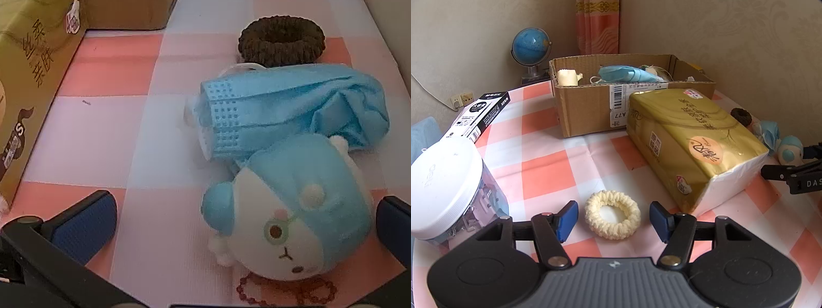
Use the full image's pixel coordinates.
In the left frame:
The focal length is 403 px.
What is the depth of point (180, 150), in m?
0.176
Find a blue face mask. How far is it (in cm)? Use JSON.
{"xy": [289, 107], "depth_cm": 15.4}
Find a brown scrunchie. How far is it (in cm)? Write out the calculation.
Location: (282, 40)
Endpoints: (238, 45), (325, 36)
Apparent span = sqrt((325 - 238)**2 + (45 - 36)**2) = 87 px
Real span ~ 4.7 cm
Depth = focal length * real span / apparent span = 403 * 4.7 / 87 = 21.8 cm
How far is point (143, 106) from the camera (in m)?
0.195
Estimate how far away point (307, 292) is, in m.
0.128
